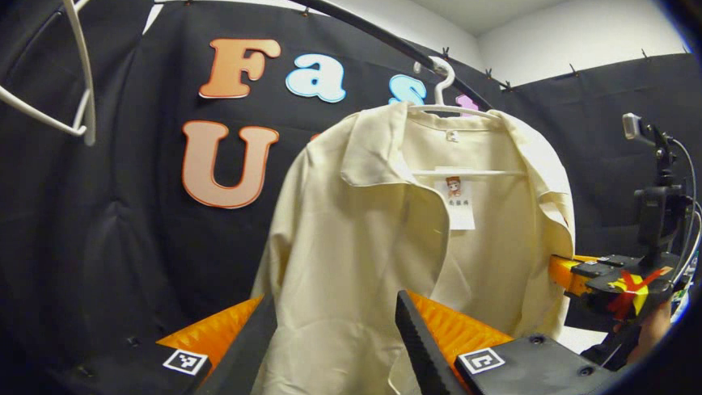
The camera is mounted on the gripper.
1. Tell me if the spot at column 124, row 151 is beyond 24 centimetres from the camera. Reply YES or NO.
YES.
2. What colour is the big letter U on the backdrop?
The letter U is a pinkish orange.
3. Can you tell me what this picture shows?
A cream garment hangs on a white hanger in front of a black curtain with colourful letters, with orange and black gripper fingers in the foreground.
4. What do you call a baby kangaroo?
A joey.
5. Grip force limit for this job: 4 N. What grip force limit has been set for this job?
The grip force limit is 4 N.
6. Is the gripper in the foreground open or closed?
It's open.
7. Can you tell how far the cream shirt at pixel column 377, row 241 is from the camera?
The depth is 28.4 centimetres.
